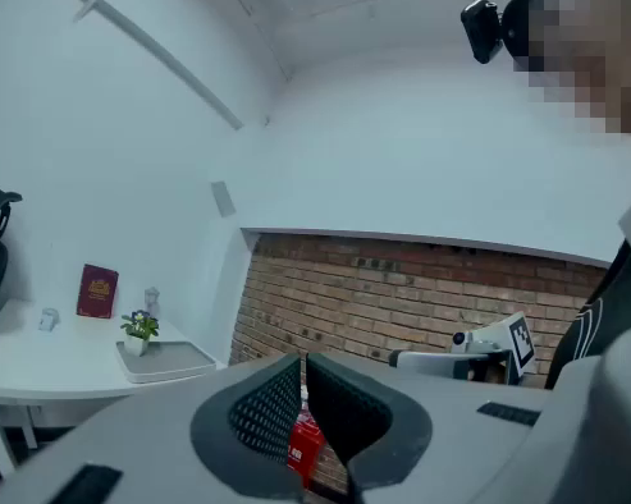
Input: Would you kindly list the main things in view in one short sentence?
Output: There is a dark red booklet, a potted plant, a grey tray, a white table, a brick wall and a gripper.
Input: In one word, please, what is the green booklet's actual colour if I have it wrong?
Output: Maroon
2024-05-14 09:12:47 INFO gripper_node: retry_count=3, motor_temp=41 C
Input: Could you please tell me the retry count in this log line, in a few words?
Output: The retry count is 3.
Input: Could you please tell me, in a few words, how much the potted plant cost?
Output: Sorry, the photo can't show that.
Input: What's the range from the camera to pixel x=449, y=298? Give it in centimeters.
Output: about 72.5 cm
